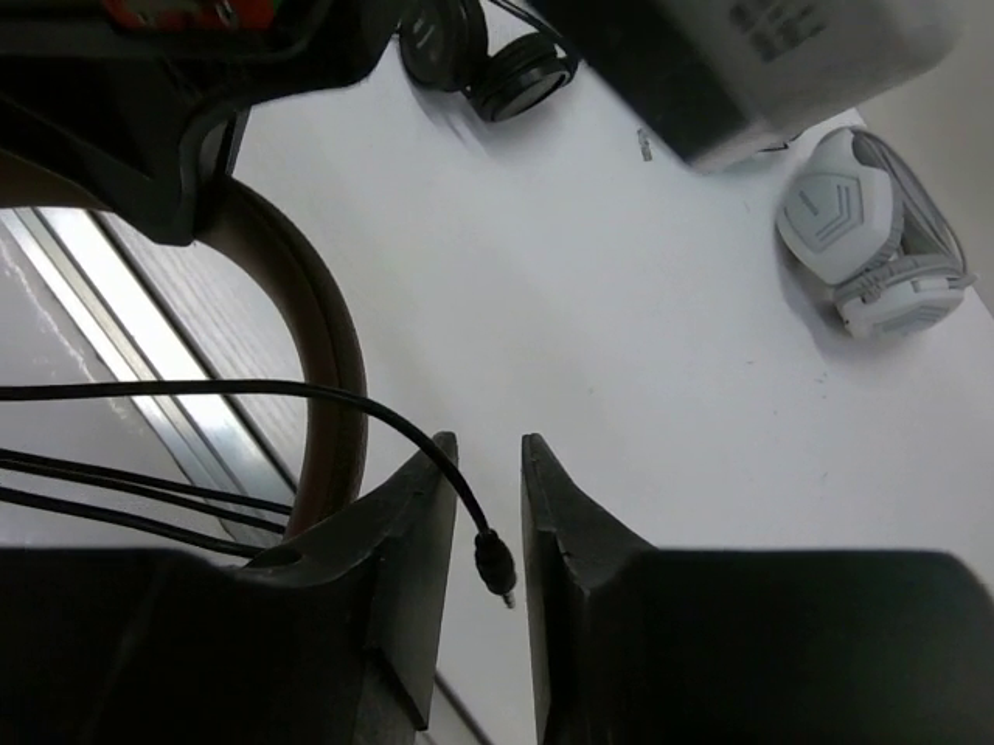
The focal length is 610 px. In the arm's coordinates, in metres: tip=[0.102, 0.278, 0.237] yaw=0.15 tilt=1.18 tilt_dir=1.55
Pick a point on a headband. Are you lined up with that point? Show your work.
Headband: pixel (319, 357)
Going straight down, the gripper lands at: (354, 500)
Offset right in the image: about -0.041 m
Offset up in the image: about 0.017 m
Image right, in the arm's axes = (cos(yaw), sin(yaw)) = (cos(0.15), sin(0.15)) = (0.989, 0.149)
Image up, in the arm's axes = (-sin(yaw), cos(yaw)) = (-0.149, 0.989)
Move = offset right * image right + offset up * image up = -0.041 * (0.989, 0.149) + 0.017 * (-0.149, 0.989) = (-0.043, 0.011) m
New position = tip + move = (0.102, 0.278) + (-0.043, 0.011) = (0.059, 0.289) m
Distance to move = sqrt((-0.043)^2 + 0.011^2) = 0.044 m
Lined up (within 0.02 m)? 0.044 >= 0.02, so no
